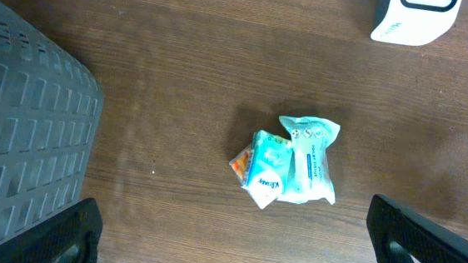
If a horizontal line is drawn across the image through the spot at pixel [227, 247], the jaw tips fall above it.
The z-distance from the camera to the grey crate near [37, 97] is 9.0 inches.
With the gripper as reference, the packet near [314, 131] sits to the right.
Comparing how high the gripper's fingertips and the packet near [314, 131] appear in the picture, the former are lower.
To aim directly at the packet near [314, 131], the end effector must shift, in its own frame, down.
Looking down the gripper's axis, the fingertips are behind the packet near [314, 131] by 9.3 inches.
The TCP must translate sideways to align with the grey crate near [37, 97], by 6.7 inches to the left.
